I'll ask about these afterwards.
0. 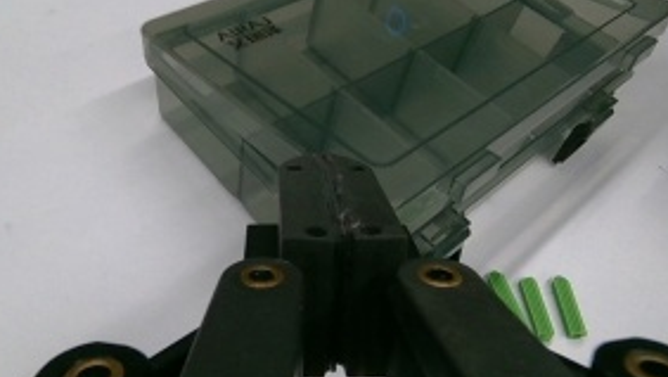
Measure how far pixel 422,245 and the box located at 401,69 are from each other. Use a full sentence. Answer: A straight line from pixel 422,245 to the box located at 401,69 would be 9.3 cm long.
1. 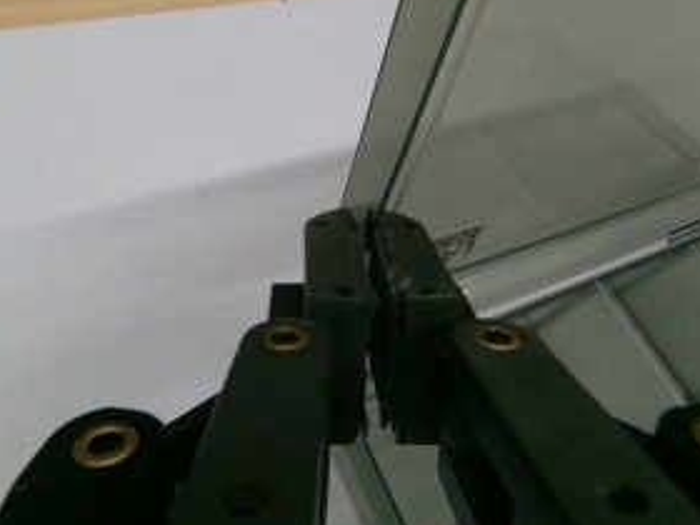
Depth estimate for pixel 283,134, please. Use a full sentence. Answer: The photo places pixel 283,134 at a depth of 24.0 cm.
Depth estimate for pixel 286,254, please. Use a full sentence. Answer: From where the picture was taken, pixel 286,254 is about 21.1 cm away.
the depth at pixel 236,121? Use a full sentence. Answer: The range from the camera to pixel 236,121 is 23.7 cm.
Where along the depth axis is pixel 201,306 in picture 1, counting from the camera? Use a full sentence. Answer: Seen from the camera, pixel 201,306 in picture 1 lies at a depth of 19.2 cm.
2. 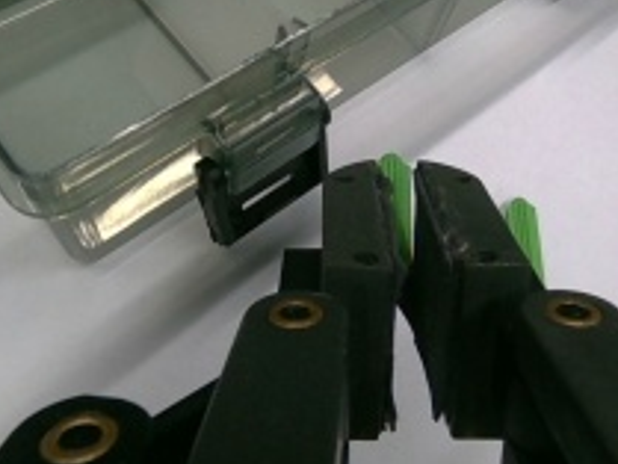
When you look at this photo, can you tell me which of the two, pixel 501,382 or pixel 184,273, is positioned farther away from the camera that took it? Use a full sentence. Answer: Checking pixel 501,382 against pixel 184,273, the farther from the camera turns out to be pixel 184,273.
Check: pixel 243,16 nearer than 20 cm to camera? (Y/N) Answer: Y
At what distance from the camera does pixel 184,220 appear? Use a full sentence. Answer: Along the camera's viewing axis, pixel 184,220 is 13.8 cm out.
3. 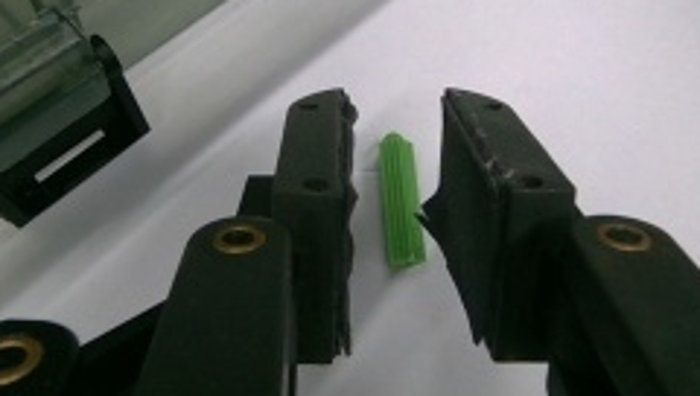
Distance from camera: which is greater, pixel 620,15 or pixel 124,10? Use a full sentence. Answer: Ranking pixel 620,15 and pixel 124,10 by depth, the farther comes out as pixel 620,15.
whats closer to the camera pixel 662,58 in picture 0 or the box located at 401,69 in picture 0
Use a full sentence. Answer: Pixel 662,58 in picture 0 and the box located at 401,69 in picture 0 differ in depth, and the closer of them is the box located at 401,69 in picture 0.
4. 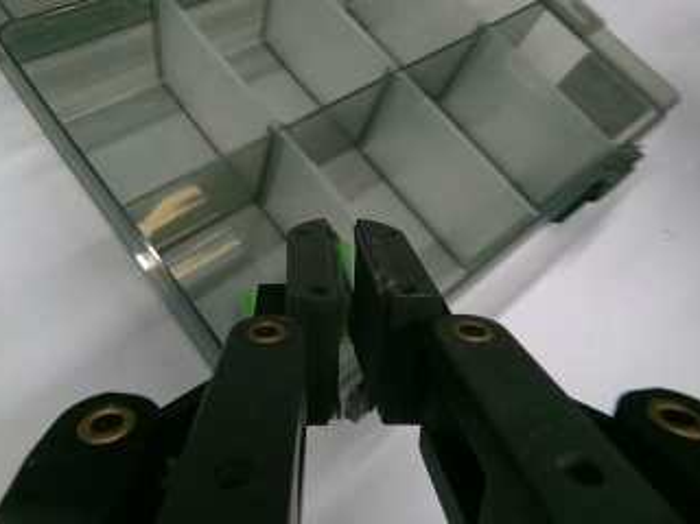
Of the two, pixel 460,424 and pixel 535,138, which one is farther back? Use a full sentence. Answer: Of pixel 460,424 and pixel 535,138, the one with the larger depth is pixel 535,138.
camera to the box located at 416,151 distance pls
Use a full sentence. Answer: The distance between the lens and the box located at 416,151 is 16.8 cm.
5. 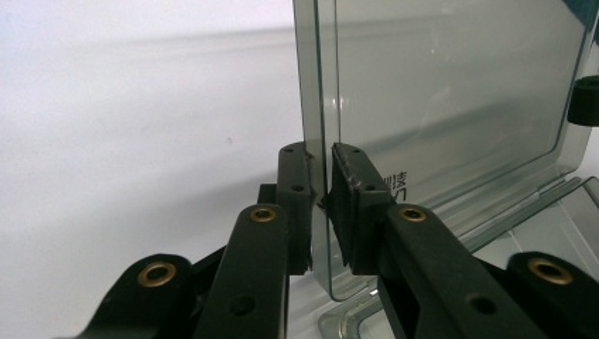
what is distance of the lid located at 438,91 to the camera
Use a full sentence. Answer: The lid located at 438,91 appears at a camera distance of 16.4 cm.
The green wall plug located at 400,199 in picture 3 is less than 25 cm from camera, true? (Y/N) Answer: Y
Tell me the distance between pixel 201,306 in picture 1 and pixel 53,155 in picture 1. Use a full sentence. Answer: The 3D distance between pixel 201,306 in picture 1 and pixel 53,155 in picture 1 comes to 8.7 cm.
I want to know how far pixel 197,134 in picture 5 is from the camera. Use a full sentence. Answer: Measured from the camera, pixel 197,134 in picture 5 is 16.1 cm away.
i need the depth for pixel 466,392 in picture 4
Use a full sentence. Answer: The camera depth at pixel 466,392 in picture 4 is 6.3 cm.
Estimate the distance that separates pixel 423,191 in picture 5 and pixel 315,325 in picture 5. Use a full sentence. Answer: Pixel 423,191 in picture 5 and pixel 315,325 in picture 5 sit about 9.3 cm from each other.
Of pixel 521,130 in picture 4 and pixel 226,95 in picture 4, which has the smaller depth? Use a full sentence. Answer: Comparing how far pixel 521,130 in picture 4 and pixel 226,95 in picture 4 are from the camera, the nearer is pixel 226,95 in picture 4.
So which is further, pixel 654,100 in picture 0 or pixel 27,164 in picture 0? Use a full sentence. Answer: Looking at pixel 654,100 in picture 0 and pixel 27,164 in picture 0, the one further back is pixel 654,100 in picture 0.
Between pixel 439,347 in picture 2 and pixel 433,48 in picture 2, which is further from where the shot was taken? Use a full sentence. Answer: From the camera's viewpoint, the farther of pixel 433,48 in picture 2 and pixel 439,347 in picture 2 is pixel 433,48 in picture 2.
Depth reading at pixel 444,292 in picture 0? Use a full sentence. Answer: Pixel 444,292 in picture 0 lies at roughly 7.4 cm from the camera.
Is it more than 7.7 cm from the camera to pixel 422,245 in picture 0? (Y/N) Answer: Y
